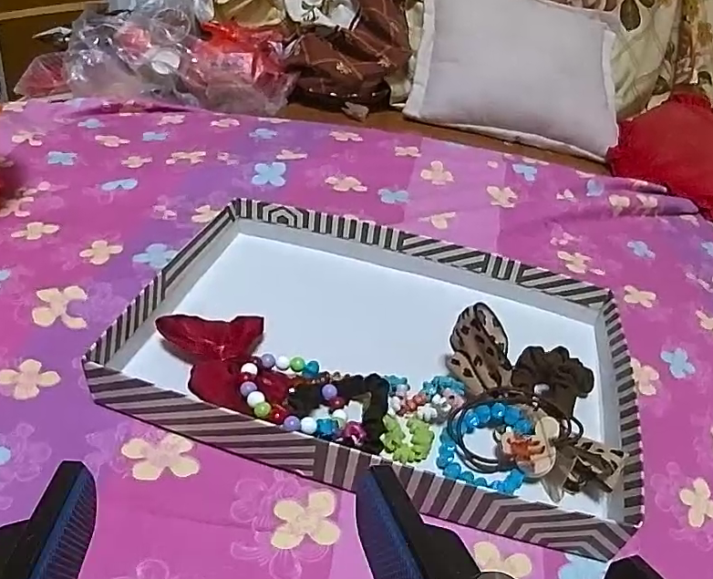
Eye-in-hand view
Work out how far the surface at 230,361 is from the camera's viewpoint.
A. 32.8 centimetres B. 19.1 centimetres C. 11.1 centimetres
A
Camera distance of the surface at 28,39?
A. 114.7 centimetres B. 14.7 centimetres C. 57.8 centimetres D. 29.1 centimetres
A
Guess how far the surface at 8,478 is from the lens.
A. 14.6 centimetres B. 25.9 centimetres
B
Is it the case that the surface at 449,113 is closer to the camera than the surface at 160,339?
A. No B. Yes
A
